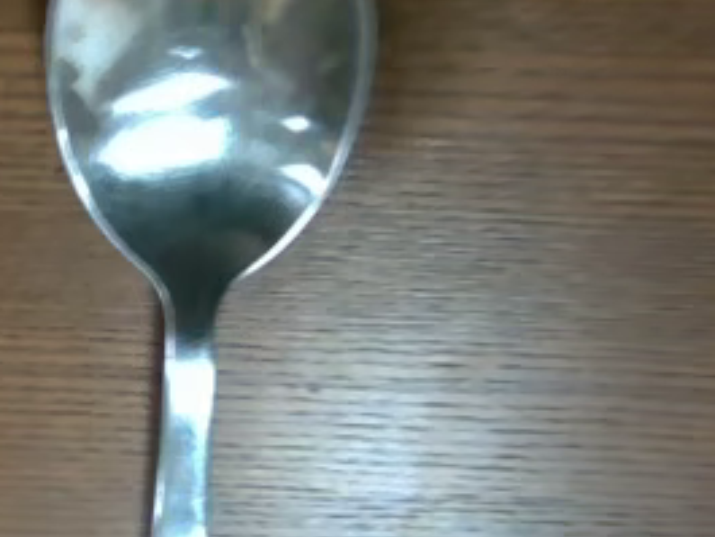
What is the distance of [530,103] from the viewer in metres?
0.134

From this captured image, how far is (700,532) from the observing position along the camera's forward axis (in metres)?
0.176

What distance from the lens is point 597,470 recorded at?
166mm

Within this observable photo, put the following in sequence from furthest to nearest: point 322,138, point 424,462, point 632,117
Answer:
point 424,462
point 632,117
point 322,138

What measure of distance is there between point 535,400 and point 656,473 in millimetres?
29

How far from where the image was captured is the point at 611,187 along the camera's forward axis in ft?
0.467

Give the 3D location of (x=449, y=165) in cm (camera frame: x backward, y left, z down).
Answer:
(-13.6, -1.3, -1.5)

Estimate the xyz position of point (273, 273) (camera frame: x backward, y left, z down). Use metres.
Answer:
(-0.139, 0.013, 0.001)

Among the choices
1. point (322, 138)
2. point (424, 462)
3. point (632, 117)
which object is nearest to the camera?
point (322, 138)

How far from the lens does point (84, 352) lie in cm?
13.9

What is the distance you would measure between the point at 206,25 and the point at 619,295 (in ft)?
0.269

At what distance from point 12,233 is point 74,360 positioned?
0.080 feet

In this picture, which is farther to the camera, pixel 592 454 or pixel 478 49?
pixel 592 454

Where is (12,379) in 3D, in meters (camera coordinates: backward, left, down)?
(-0.139, 0.058, 0.019)

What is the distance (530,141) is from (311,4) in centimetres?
4.5

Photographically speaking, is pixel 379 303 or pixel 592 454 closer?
pixel 379 303

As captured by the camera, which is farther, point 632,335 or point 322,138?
point 632,335

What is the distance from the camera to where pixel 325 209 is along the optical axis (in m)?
0.136

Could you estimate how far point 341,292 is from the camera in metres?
0.142

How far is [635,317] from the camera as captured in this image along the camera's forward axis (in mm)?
153

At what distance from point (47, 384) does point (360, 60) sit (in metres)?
0.074

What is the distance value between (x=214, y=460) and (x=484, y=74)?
0.254 feet

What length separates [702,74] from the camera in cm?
13.7
